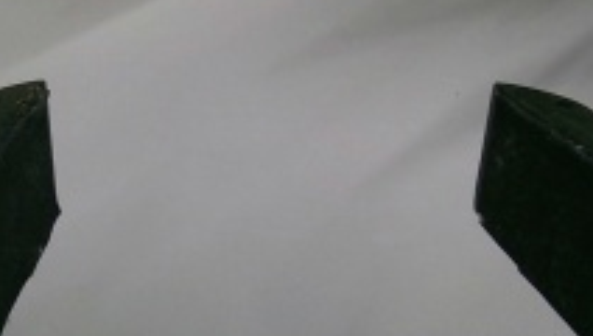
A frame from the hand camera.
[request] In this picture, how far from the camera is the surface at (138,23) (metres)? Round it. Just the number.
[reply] 0.25
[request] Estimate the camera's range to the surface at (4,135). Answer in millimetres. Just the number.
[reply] 79
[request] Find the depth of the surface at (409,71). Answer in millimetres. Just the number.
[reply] 254
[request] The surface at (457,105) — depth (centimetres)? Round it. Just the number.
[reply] 25
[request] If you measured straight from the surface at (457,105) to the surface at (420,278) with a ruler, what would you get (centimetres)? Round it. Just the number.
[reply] 8
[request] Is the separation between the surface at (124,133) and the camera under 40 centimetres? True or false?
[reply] True
